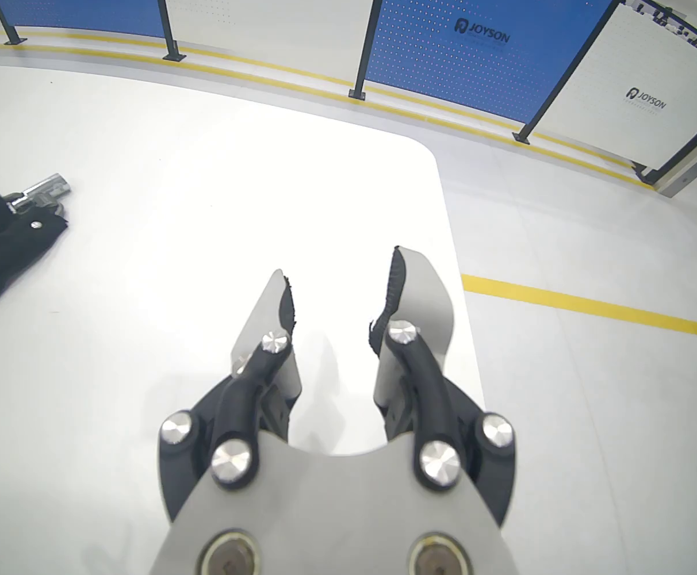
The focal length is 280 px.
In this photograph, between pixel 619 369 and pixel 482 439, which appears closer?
pixel 482 439

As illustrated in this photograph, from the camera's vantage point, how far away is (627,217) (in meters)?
1.847

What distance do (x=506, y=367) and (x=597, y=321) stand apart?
618 mm

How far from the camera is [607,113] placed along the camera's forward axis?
194.3 cm

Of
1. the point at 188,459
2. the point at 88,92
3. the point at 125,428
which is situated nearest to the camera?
the point at 188,459

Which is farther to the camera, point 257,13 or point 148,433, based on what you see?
point 257,13

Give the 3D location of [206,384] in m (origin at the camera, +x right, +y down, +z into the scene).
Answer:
(-0.100, 0.069, 0.192)

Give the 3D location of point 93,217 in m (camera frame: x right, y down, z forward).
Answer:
(-0.239, -0.065, 0.237)

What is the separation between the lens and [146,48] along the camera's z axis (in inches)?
73.47

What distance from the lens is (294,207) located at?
0.971ft

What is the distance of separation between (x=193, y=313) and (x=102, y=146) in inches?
9.89

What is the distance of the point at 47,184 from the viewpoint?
8.89 inches

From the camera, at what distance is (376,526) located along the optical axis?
48 mm

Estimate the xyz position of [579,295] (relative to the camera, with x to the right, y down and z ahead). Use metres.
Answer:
(1.138, 0.043, 1.340)

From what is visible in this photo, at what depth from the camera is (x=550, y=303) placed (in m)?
1.268

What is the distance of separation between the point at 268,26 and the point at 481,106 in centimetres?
168.8

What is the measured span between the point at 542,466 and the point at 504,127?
2424 millimetres

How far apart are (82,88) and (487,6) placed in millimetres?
2320

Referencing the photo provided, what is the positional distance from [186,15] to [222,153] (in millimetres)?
2462

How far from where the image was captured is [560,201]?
177.3cm

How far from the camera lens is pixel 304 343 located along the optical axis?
0.223 m

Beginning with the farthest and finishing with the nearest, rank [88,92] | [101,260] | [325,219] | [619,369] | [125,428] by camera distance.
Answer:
[619,369] > [88,92] > [325,219] > [101,260] > [125,428]

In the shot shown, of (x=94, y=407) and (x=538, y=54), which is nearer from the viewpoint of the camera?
(x=94, y=407)
